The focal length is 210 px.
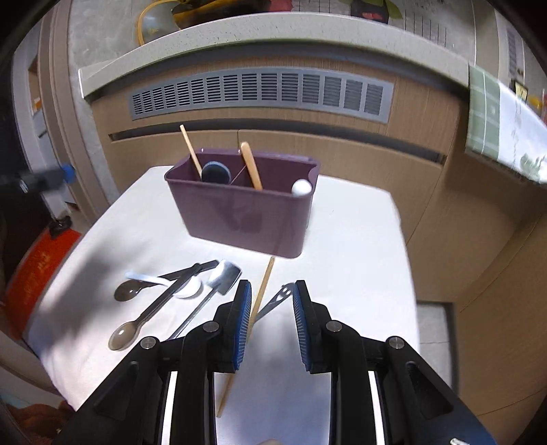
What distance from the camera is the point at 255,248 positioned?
0.278 meters

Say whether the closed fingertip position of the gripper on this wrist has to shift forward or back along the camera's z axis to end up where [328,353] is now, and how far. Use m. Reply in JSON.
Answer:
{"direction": "back", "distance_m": 0.063}

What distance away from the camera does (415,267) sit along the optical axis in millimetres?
517

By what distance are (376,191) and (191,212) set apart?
347 mm

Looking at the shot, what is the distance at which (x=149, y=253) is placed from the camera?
0.281 metres

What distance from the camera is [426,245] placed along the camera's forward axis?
0.453 metres

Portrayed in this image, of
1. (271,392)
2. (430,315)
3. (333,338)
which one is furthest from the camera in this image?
(430,315)

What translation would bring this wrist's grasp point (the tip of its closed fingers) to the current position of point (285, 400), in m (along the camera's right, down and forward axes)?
(0.011, 0.123, 0.023)

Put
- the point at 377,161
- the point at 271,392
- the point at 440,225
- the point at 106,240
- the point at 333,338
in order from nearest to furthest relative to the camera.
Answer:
the point at 333,338 → the point at 271,392 → the point at 106,240 → the point at 377,161 → the point at 440,225

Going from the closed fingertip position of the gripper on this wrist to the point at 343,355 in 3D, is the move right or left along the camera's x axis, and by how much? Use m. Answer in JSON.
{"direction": "right", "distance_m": 0.023}

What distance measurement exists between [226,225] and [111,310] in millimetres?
204

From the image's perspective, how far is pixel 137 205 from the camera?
1.210 feet

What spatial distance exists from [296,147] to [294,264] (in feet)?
0.789

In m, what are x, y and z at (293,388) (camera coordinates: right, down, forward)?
(0.020, 0.150, 0.161)

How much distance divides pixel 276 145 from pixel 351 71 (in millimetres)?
209

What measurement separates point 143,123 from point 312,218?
1.548ft

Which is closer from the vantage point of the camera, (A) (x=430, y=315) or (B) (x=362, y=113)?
(B) (x=362, y=113)

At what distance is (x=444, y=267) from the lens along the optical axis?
1.586ft

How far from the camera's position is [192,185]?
8.96 inches

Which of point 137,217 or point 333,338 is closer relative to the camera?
point 333,338

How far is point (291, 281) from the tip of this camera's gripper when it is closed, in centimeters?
12.6

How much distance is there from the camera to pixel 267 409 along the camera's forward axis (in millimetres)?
145

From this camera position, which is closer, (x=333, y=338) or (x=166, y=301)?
(x=333, y=338)

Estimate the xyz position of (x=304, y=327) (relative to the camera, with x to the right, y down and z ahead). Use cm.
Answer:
(1.3, 4.0, 8.1)

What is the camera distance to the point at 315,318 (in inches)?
3.33

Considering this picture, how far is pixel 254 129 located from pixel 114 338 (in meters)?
0.428

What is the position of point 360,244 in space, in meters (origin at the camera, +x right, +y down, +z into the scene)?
(0.129, 0.019, 0.290)
